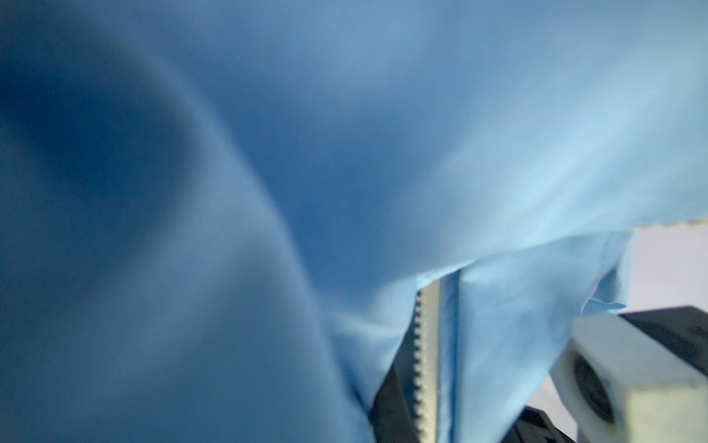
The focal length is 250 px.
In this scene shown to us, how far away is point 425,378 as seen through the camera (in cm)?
9.2

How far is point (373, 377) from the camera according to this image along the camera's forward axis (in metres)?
0.07

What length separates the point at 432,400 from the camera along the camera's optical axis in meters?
0.09

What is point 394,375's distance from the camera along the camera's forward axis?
0.08 metres

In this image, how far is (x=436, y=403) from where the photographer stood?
92 millimetres

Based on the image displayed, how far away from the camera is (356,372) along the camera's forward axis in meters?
0.08

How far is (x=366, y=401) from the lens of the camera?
0.07 m

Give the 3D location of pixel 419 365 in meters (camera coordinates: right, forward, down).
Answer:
(0.023, 0.091, 0.050)

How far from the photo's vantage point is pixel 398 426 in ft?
0.21

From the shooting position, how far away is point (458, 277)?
3.49 inches
